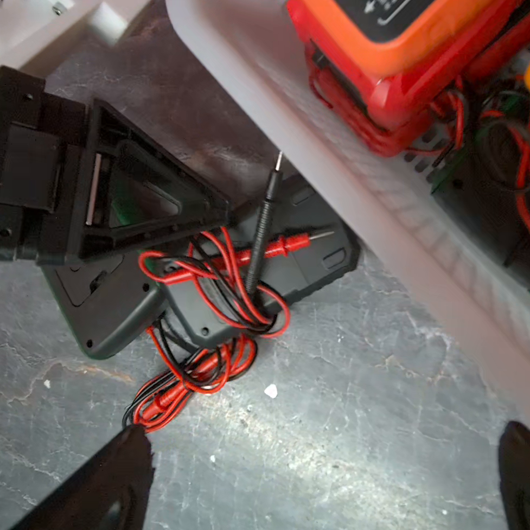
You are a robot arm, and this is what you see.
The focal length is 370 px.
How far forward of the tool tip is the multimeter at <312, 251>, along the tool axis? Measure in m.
0.130 meters.
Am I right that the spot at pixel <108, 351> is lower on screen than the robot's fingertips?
No.
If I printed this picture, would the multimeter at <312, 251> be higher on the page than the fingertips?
Yes.
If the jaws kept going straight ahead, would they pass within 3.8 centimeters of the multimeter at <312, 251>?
Yes.
